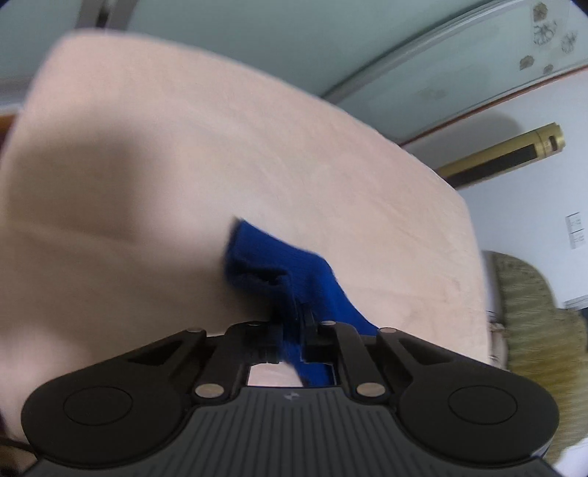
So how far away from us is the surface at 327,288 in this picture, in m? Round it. roughly 0.17 m
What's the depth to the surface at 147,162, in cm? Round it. roughly 12 cm
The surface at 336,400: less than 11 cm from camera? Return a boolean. true
